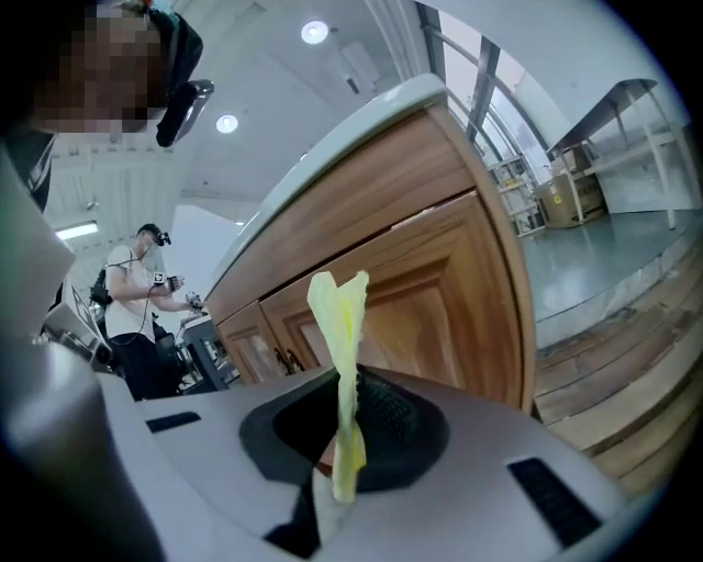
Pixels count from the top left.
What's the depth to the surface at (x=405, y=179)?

about 10 cm

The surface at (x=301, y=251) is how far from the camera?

about 16 cm

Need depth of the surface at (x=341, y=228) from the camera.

about 14 cm

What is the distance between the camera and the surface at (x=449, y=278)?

about 11 cm

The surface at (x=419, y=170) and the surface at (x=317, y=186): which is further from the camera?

the surface at (x=317, y=186)

